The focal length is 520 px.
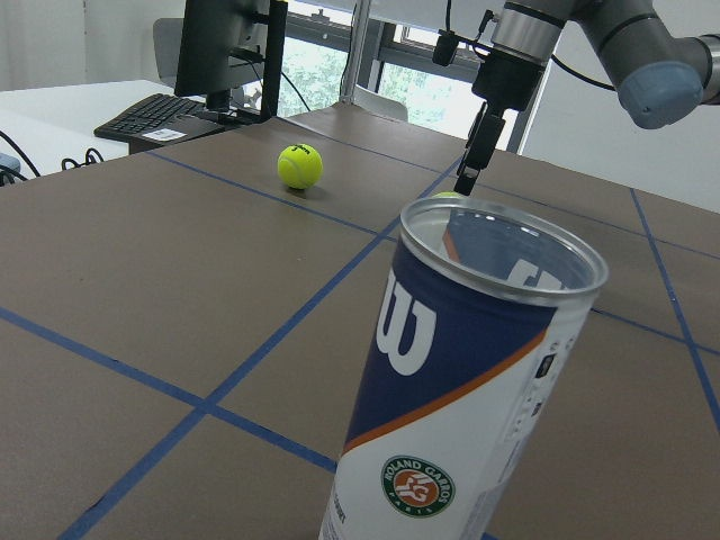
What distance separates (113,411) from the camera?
35.2cm

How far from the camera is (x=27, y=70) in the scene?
2.213 meters

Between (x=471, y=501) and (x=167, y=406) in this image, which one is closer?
(x=471, y=501)

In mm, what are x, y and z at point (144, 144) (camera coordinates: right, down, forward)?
(-399, -236, 967)

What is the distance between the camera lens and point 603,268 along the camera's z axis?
18.3 centimetres

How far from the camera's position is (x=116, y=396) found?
1.197 feet

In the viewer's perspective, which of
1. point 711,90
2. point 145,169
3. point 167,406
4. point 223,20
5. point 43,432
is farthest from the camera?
point 223,20

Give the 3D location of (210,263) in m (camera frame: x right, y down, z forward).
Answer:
(-0.158, -0.009, 0.552)

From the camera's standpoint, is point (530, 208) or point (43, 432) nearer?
point (43, 432)

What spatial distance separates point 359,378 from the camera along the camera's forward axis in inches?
17.19

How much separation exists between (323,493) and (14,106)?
126.7 centimetres

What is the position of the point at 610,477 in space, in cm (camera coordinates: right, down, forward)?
(19.0, 15.6, 39.6)

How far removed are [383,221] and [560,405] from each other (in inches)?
14.99

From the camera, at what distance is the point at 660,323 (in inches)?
25.74

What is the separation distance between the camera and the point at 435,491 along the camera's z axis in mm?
200

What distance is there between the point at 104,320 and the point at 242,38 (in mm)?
952

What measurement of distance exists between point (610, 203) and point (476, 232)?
40.92 inches

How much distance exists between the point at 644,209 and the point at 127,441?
113.6cm

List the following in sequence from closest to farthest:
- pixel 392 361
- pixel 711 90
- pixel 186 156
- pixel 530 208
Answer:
1. pixel 392 361
2. pixel 711 90
3. pixel 186 156
4. pixel 530 208

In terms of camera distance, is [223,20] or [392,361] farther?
[223,20]

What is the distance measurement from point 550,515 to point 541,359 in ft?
0.766

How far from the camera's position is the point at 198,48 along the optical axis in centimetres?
103.1

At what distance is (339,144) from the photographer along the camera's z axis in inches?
42.62
